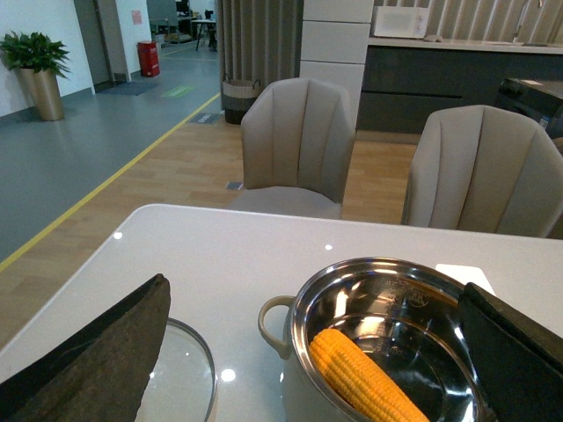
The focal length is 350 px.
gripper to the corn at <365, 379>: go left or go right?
right

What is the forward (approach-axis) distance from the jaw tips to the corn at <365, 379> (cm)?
13.7

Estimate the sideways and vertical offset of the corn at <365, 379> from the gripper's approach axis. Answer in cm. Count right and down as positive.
7.3, 23.7

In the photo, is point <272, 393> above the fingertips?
no

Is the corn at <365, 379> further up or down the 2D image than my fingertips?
down

